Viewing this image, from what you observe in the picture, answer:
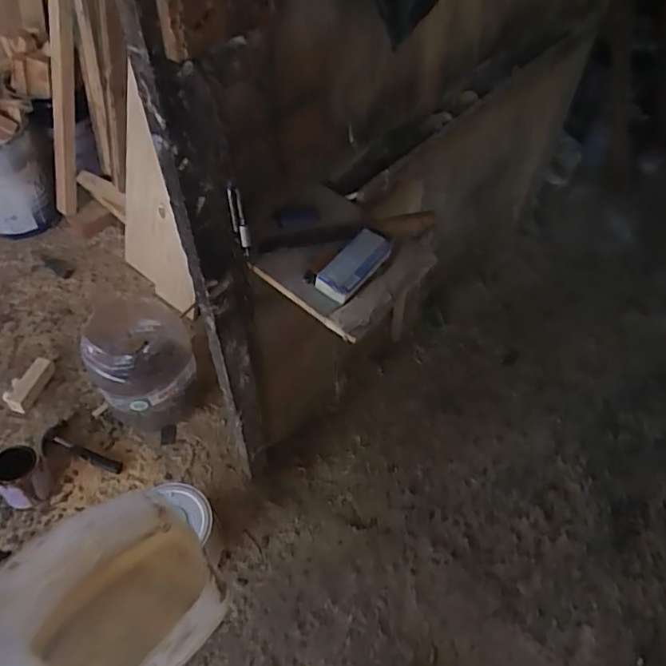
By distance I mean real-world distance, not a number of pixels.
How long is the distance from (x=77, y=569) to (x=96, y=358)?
97.0 cm

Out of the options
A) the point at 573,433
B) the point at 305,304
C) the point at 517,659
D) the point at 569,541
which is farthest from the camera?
the point at 573,433

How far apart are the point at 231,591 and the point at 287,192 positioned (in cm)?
90.6

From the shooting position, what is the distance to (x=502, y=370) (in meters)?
1.82

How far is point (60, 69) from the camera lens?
167.0cm

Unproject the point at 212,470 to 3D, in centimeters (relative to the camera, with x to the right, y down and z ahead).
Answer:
(-31.3, 35.7, 142.2)

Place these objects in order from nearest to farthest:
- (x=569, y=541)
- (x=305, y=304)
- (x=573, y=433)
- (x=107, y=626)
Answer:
(x=107, y=626) → (x=305, y=304) → (x=569, y=541) → (x=573, y=433)

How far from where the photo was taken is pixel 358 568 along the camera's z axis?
4.323ft

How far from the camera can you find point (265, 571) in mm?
1290

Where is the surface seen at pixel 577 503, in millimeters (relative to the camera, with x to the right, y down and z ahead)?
(647, 451, 1452)

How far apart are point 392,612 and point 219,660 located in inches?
15.52

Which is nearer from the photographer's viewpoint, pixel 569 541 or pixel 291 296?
pixel 291 296

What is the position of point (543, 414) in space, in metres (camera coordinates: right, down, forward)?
(0.664, 0.258, 1.734)

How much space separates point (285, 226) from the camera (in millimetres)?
896

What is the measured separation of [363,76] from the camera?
953mm

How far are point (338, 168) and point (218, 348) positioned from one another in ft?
1.27

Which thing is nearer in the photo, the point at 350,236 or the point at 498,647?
the point at 350,236

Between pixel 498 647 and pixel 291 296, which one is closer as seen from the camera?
pixel 291 296

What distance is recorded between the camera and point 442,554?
4.424 ft

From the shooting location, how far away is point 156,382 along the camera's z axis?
1311 mm

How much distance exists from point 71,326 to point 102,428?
40.3 centimetres

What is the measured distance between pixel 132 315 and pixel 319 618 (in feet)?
2.84

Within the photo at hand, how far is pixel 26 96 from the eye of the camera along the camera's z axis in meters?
1.75
